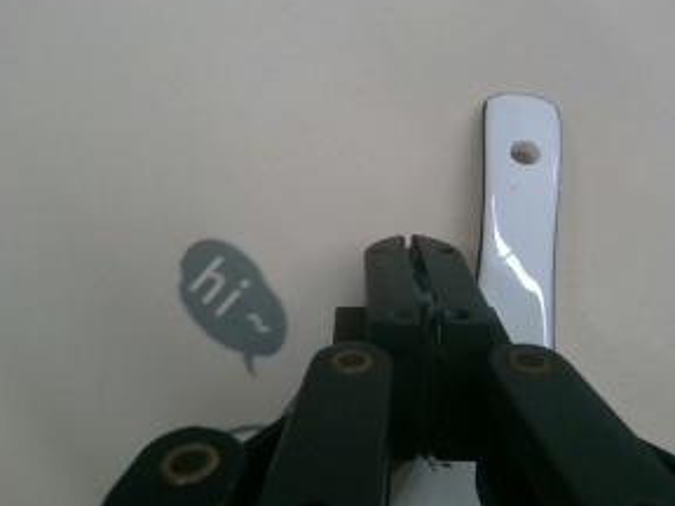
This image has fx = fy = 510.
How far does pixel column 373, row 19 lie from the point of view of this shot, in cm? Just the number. 13.5
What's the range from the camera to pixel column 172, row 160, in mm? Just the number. 132
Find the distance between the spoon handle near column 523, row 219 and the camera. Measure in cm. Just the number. 11.6
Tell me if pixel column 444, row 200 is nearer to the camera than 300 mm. yes
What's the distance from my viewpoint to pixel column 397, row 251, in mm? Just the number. 94
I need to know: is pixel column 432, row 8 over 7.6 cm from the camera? yes
